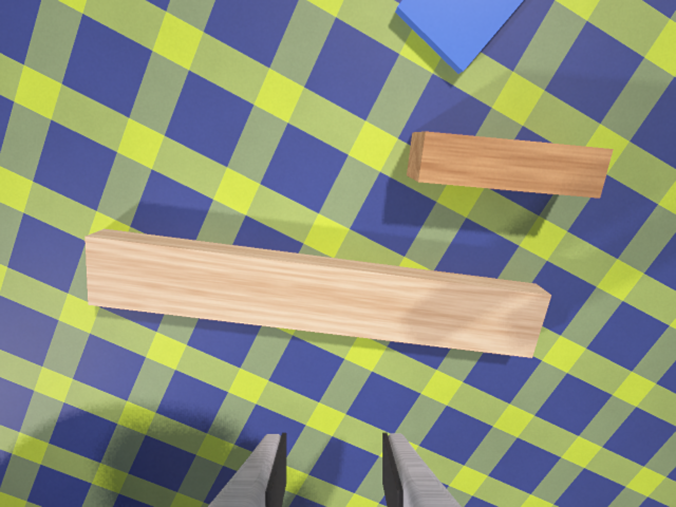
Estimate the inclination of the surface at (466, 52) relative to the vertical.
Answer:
roughly 90°
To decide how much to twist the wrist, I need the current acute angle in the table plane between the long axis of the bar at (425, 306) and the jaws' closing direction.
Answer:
roughly 7°
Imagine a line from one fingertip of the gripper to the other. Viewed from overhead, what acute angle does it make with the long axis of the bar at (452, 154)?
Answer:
roughly 5°
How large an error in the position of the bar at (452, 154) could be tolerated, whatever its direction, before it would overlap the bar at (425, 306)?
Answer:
roughly 0.038 m
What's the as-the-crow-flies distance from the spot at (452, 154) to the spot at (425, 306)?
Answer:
roughly 0.061 m
